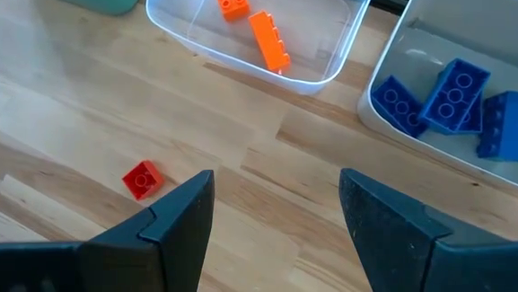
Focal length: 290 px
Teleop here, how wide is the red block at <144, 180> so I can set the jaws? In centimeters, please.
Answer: approx. 3.7 cm
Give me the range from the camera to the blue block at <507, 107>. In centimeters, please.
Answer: approx. 27.3 cm
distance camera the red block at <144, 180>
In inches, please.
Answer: approx. 13.0 in
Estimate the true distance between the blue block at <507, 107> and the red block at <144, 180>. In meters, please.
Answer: approx. 0.377 m
